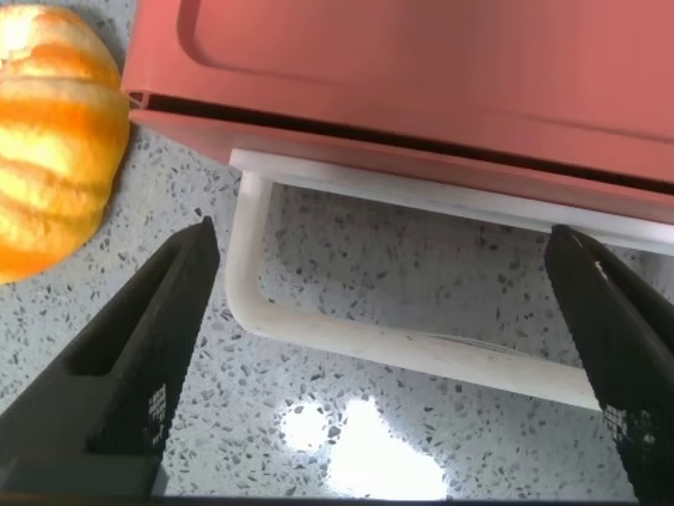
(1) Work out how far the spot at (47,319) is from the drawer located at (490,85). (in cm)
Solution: Roughly 19.8 centimeters in a straight line.
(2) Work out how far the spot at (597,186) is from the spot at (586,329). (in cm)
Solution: Roughly 3.3 centimeters in a straight line.
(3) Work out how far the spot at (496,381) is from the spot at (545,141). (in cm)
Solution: Roughly 7.2 centimeters in a straight line.
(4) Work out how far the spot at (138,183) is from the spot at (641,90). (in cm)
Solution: Roughly 17.7 centimeters in a straight line.
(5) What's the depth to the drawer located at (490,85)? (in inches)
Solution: Roughly 3.9 inches from the viewpoint.
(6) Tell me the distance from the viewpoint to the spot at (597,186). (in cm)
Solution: 9.7 centimeters, roughly.
